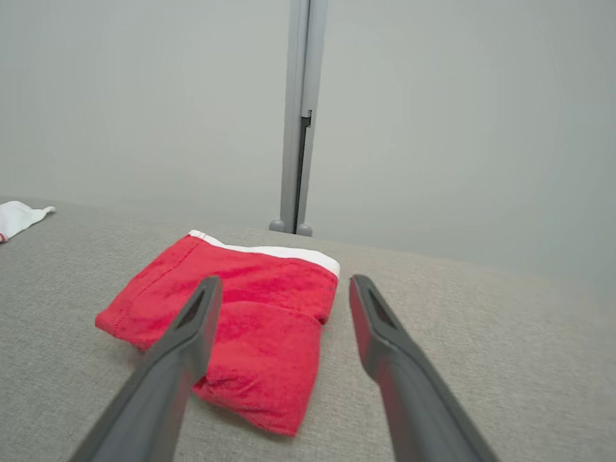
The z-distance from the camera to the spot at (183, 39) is 644 millimeters.
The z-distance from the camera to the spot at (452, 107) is 642 millimeters.
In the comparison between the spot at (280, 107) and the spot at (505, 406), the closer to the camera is the spot at (505, 406).
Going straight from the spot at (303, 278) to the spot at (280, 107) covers 515 millimeters.
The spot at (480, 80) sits 616 millimeters from the camera.
